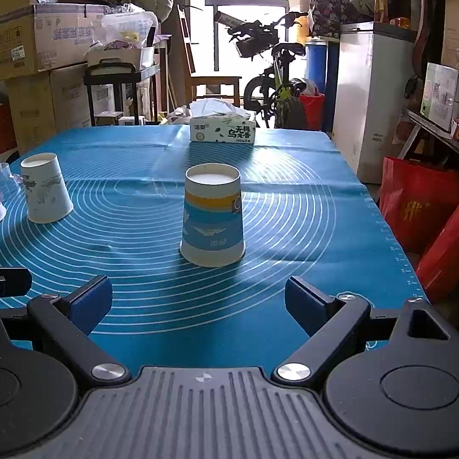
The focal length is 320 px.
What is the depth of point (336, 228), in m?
0.361
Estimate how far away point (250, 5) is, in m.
2.688
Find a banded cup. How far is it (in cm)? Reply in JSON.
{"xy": [213, 219], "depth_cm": 28.9}
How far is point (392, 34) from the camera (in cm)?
110.7
